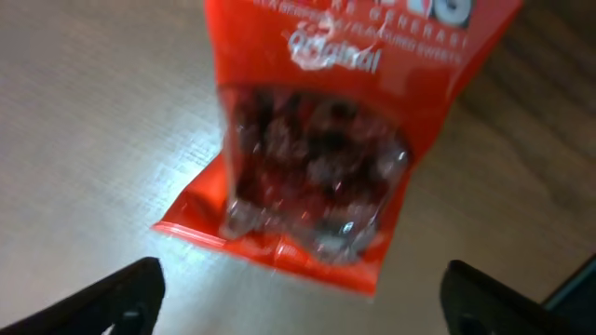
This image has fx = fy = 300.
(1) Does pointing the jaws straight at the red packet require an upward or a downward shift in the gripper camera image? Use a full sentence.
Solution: To be aimed dead at the red packet, I should move in my camera view up.
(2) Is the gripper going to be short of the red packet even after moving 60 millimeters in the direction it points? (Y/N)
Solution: N.
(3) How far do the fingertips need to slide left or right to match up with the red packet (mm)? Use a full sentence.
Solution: The lateral shift required before the jaws line up with the red packet is 6 millimeters to the left.
